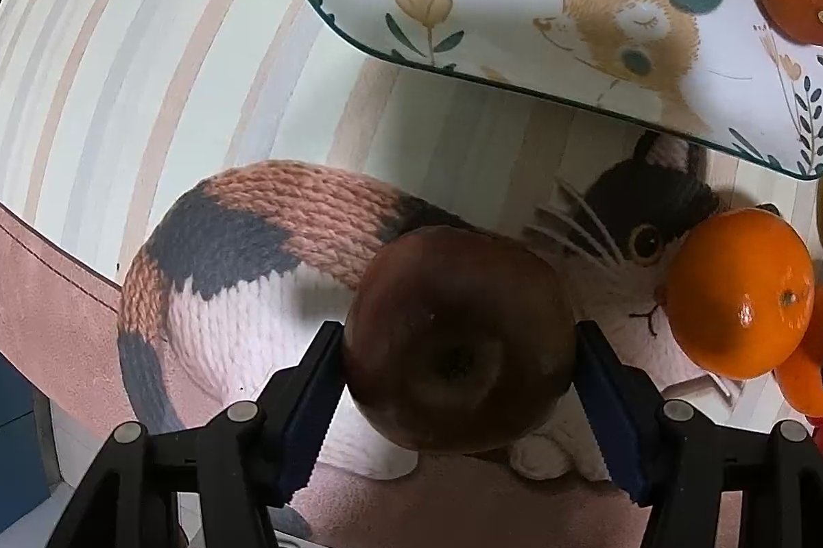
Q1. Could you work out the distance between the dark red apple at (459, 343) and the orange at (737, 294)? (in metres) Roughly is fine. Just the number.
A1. 0.09

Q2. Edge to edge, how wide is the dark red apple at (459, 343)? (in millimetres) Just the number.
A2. 55

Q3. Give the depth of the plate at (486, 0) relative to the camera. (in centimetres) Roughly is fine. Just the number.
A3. 14

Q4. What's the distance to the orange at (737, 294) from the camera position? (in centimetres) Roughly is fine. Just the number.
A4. 11

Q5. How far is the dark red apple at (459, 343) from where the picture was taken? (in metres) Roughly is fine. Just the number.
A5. 0.09

